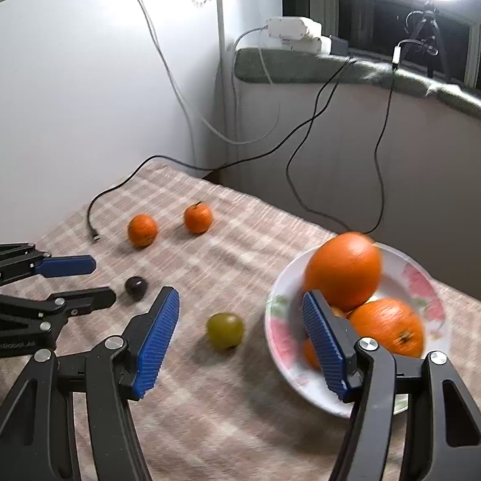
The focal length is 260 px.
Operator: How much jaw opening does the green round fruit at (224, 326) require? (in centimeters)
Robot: 3.1 cm
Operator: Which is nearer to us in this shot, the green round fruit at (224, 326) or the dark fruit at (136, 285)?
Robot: The green round fruit
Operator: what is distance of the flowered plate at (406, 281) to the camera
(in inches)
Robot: 8.7 in
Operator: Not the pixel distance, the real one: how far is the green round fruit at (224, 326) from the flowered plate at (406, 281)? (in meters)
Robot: 0.189 m
